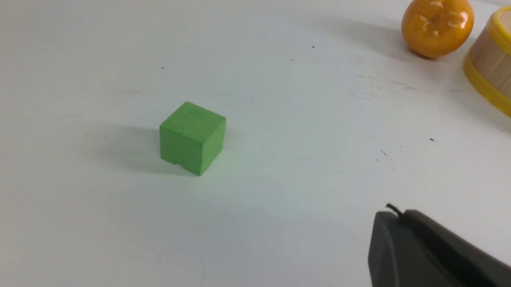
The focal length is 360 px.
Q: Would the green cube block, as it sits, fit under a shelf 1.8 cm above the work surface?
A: No
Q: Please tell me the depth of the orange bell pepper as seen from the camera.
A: Approximately 43.2 cm.
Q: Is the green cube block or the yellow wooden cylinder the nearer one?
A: The green cube block is closest.
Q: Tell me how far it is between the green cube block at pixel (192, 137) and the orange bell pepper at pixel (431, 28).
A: About 34.1 cm apart.
